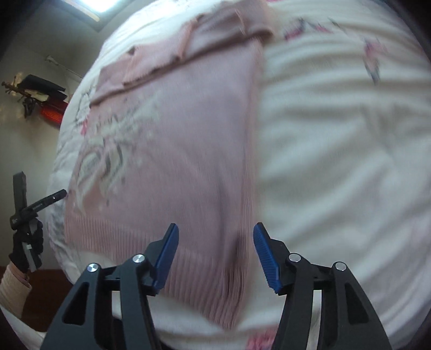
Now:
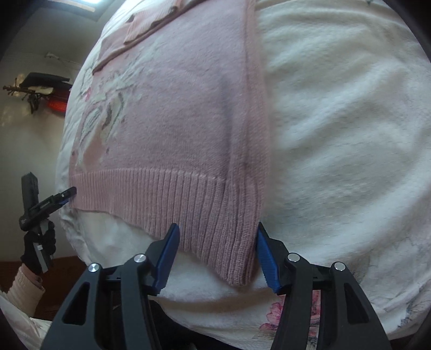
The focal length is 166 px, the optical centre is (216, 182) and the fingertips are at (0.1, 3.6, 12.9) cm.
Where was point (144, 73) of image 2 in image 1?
[144, 136]
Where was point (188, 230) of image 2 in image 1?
[187, 289]
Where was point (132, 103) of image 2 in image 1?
[132, 166]
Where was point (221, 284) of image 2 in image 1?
[212, 325]
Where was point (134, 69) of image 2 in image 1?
[132, 123]
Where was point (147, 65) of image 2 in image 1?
[146, 125]
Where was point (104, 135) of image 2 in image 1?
[103, 185]
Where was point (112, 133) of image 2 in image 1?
[111, 187]
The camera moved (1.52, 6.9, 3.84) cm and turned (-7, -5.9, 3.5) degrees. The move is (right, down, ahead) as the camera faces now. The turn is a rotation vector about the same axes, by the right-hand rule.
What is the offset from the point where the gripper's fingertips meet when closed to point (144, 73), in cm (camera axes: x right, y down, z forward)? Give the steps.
Same point in image 1: (144, 136)
Lens distortion: too large to triangulate
Depth by eye ≈ 18.9 cm
Right of the camera ≈ -10.7 cm
Down from the camera ≈ -16.0 cm
From the fingertips = (right, down, depth) - fingertips = (-10.7, -16.0, 18.9) - (0.1, 3.6, 12.9) = (-10.8, -19.6, 6.0) cm
If I closed now, would that point be between the fingertips? no
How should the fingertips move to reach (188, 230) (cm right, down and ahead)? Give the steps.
Same point in image 1: (187, 289)
Lens distortion: too large to triangulate
Depth by eye ≈ 15.4 cm
Right of the camera ≈ -2.8 cm
Down from the camera ≈ 4.6 cm
From the fingertips = (right, down, depth) - fingertips = (-2.8, 4.6, 15.4) - (0.1, 3.6, 12.9) = (-2.9, 1.0, 2.5) cm
If I closed now, would that point be between the fingertips? no
